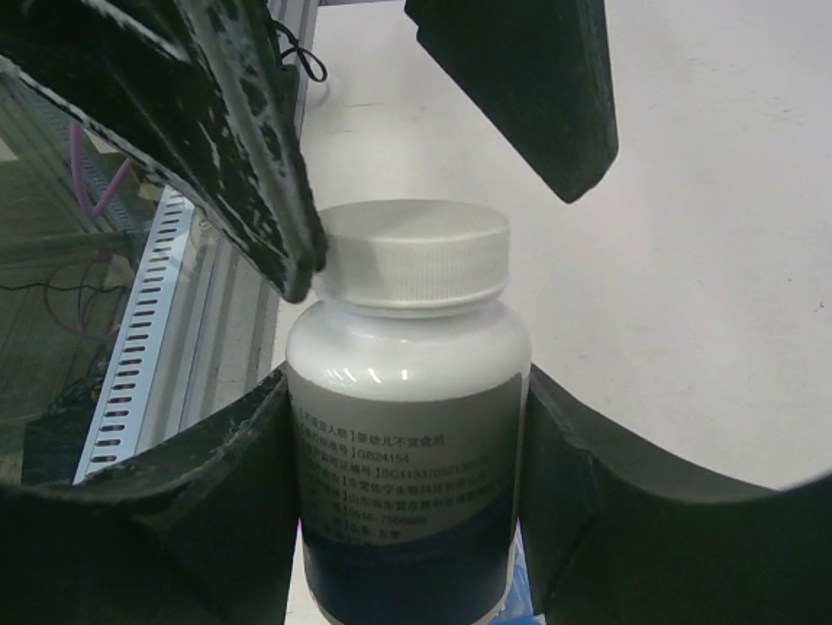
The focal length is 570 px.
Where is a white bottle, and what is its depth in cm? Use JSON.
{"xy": [409, 363], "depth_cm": 9.8}
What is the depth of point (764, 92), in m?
0.560
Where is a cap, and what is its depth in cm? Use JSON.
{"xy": [400, 254], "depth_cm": 9.4}
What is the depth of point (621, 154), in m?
0.521
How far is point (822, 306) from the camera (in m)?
0.414
